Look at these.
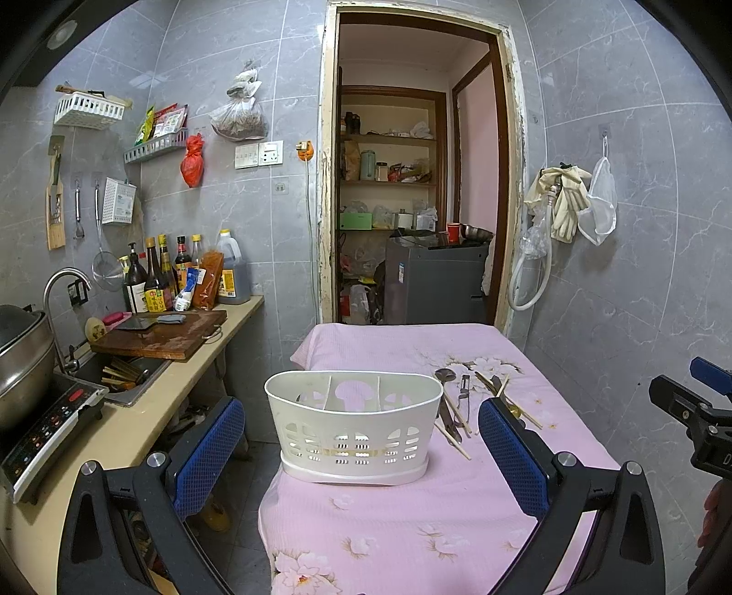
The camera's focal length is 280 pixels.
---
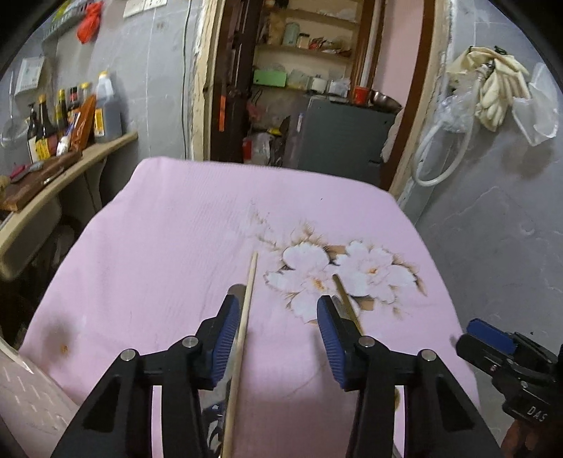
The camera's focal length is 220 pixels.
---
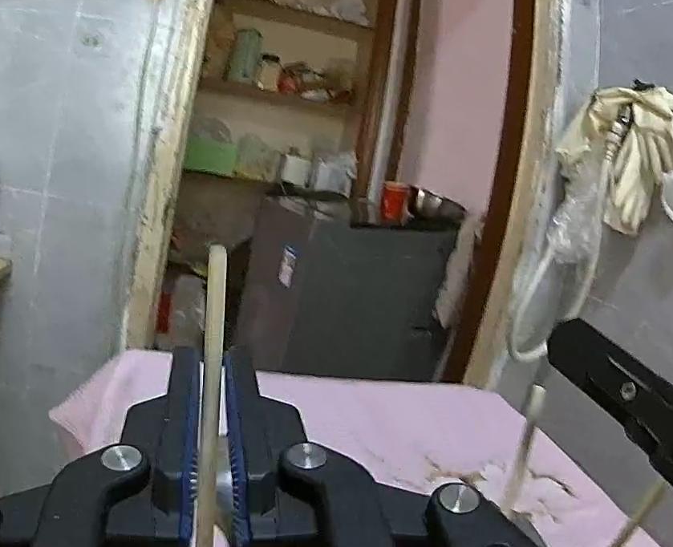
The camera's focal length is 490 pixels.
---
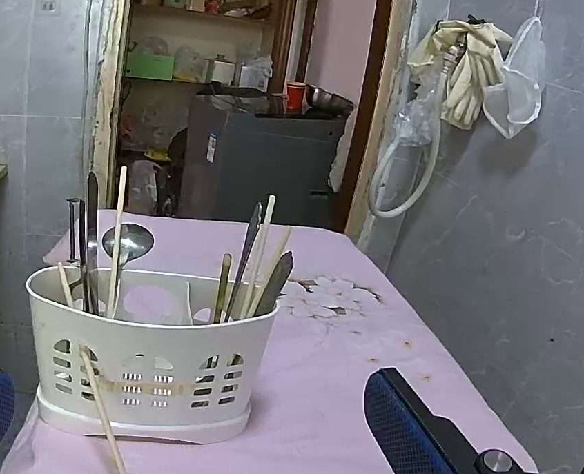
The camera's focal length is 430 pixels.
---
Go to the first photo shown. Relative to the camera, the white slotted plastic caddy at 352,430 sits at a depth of 10 inches.
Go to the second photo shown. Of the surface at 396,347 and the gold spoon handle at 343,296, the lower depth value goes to the surface at 396,347.
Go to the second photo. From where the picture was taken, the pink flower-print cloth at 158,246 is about 8 inches away.
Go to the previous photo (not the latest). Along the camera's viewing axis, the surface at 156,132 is 28 inches out.
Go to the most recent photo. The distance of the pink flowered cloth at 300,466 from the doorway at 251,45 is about 89 inches.
